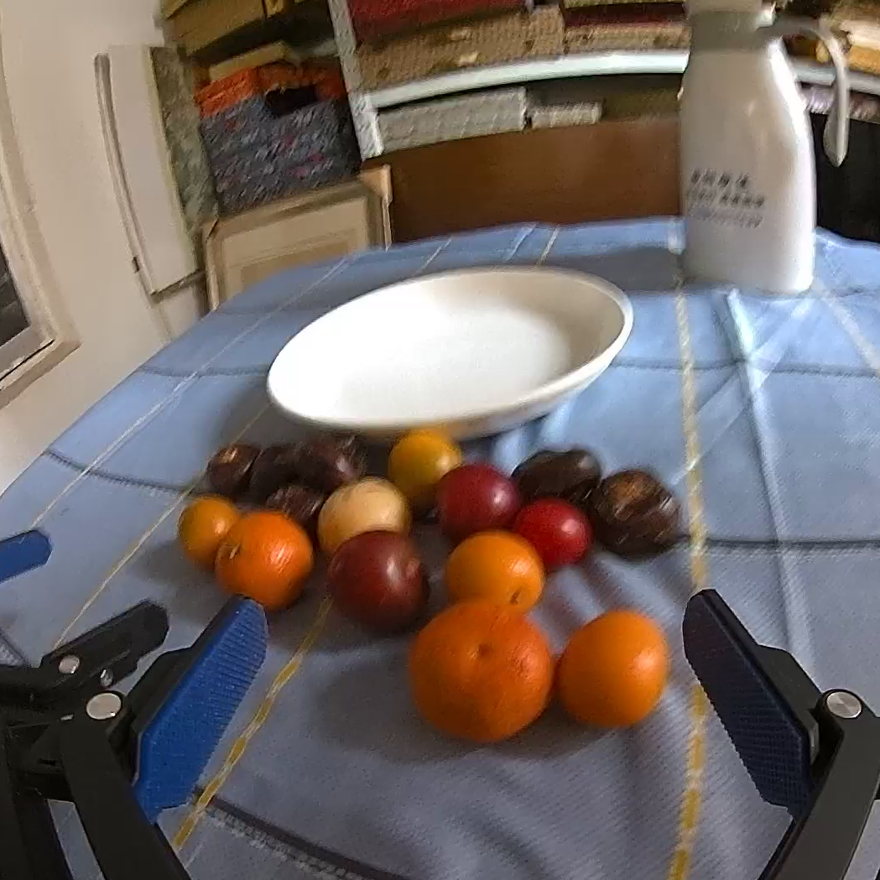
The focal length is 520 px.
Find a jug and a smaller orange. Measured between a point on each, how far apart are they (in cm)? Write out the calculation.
Jug: pixel (747, 153), depth ~ 35.2 cm
Smaller orange: pixel (499, 566), depth ~ 18.0 cm
Difference across the image ~ 37.6 cm
Depth difference = 35.2 - 18.0 = 17.2 cm
Total distance = sqrt(difference across the image**2 + depth difference**2) = sqrt(37.6**2 + 17.2**2) = 41.3 cm
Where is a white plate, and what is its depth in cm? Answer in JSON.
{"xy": [471, 350], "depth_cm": 38.2}
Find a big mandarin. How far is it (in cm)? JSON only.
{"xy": [481, 664], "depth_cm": 14.1}
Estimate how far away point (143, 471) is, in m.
0.341
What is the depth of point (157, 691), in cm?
6.8
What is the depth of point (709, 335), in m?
0.361
